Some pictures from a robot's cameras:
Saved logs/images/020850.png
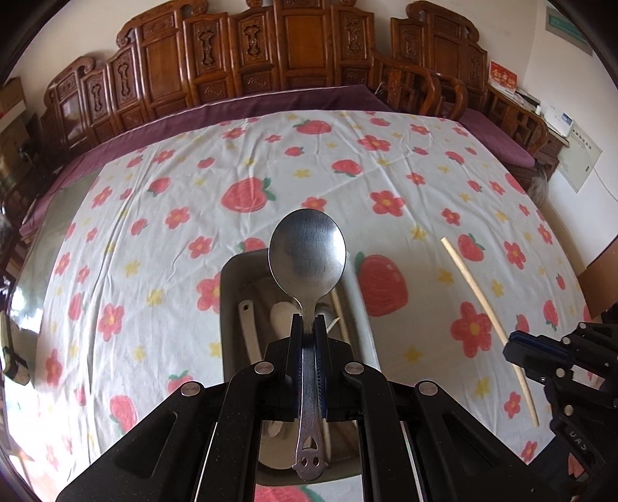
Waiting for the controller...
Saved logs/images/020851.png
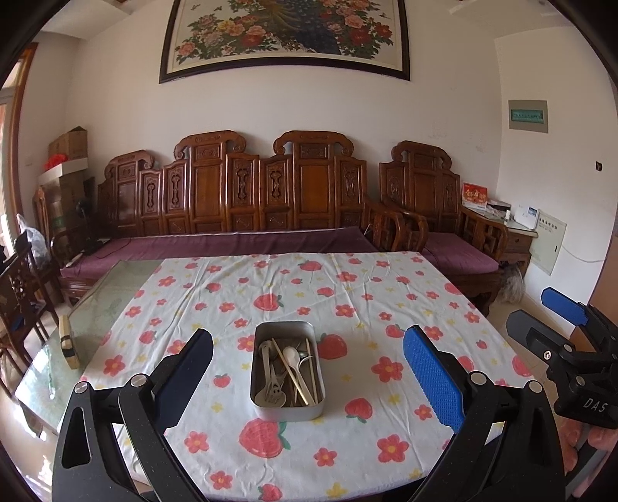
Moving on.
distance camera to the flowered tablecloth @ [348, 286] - 73 centimetres
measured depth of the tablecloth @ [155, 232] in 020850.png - 31 centimetres
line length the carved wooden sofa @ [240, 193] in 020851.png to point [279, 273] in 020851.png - 89 centimetres
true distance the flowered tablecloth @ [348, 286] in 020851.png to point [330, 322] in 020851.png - 18 centimetres
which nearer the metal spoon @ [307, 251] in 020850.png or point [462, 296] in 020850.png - the metal spoon @ [307, 251] in 020850.png
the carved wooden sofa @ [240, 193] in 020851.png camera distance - 145 centimetres
